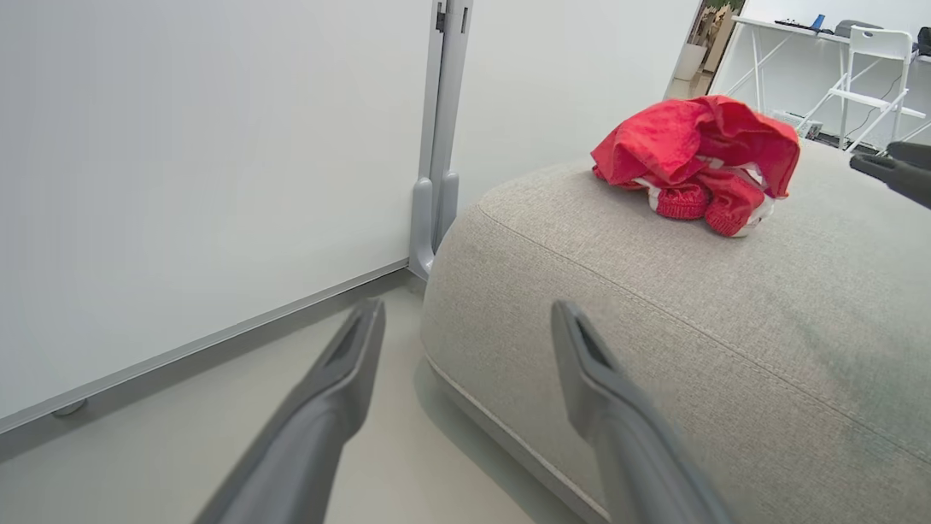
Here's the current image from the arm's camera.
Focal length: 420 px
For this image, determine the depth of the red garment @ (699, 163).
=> 39.0 cm
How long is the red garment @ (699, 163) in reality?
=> 16.4 cm
